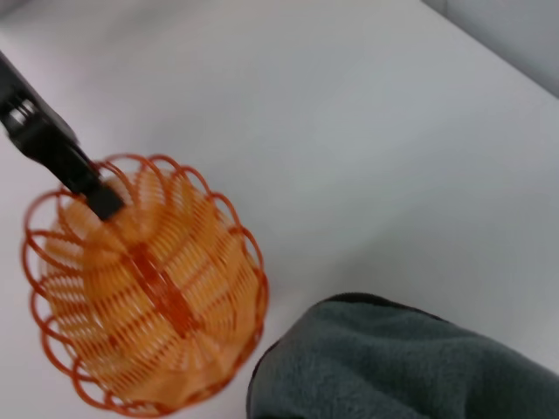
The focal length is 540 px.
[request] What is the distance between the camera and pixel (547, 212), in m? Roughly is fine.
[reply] Pixel (547, 212) sits about 0.41 m away.
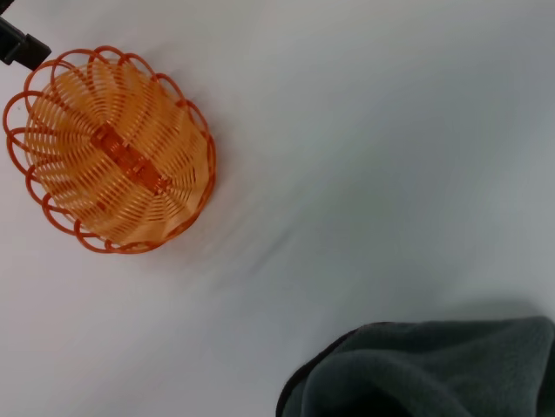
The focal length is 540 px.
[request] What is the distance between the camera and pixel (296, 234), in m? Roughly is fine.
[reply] Pixel (296, 234) sits about 0.35 m away.
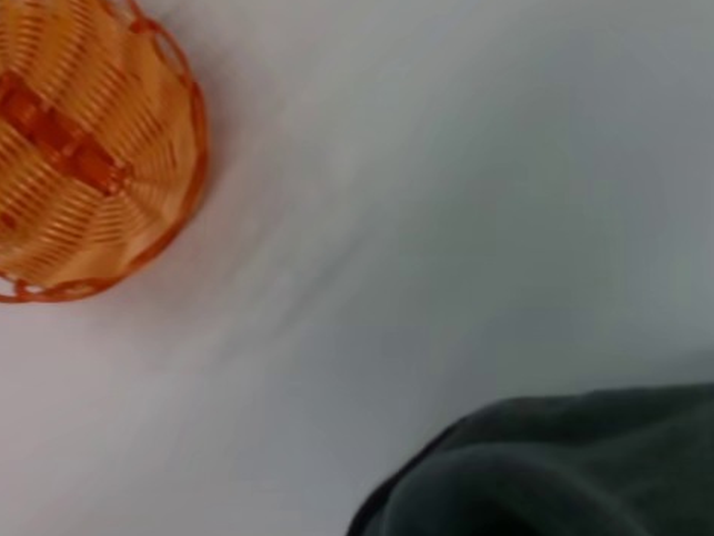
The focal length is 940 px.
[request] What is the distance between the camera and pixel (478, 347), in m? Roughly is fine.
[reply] Pixel (478, 347) sits about 0.34 m away.
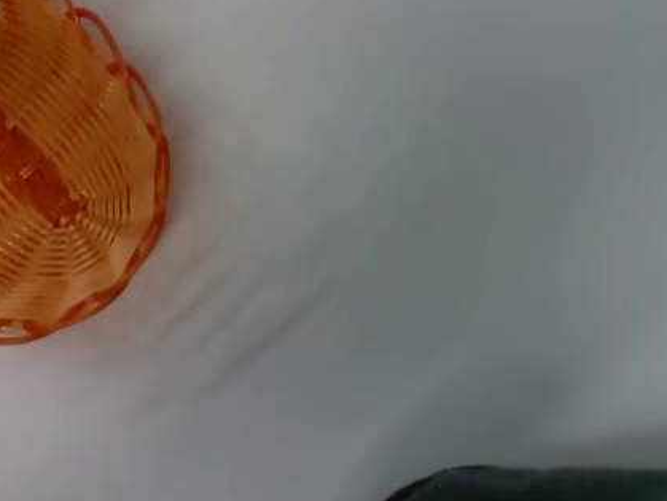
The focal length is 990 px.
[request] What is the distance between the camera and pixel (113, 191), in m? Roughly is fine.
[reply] Pixel (113, 191) sits about 0.33 m away.
